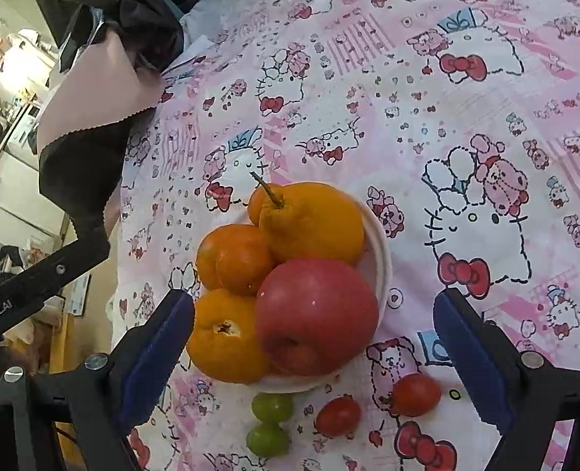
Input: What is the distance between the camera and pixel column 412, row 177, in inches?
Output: It's 11.1 inches away.
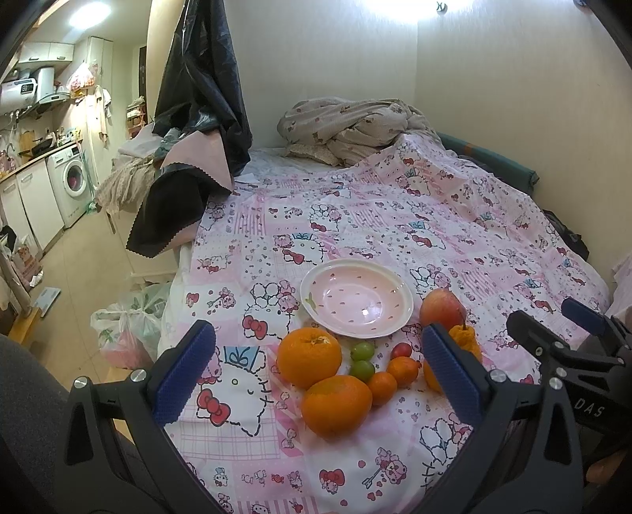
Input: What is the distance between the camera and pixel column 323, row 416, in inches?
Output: It's 8.1 inches away.
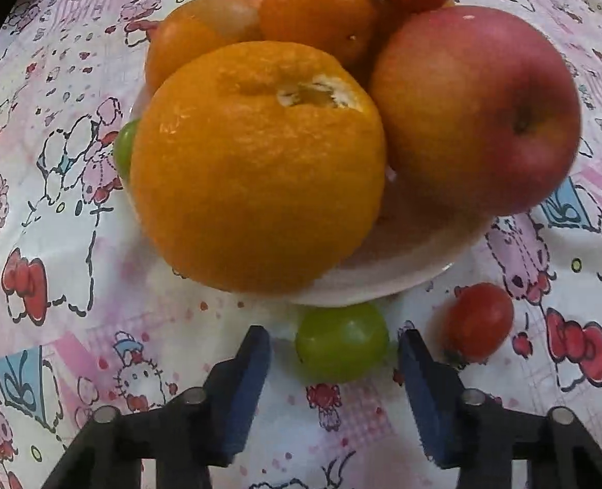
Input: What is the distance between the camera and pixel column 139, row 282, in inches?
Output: It's 5.1 inches away.
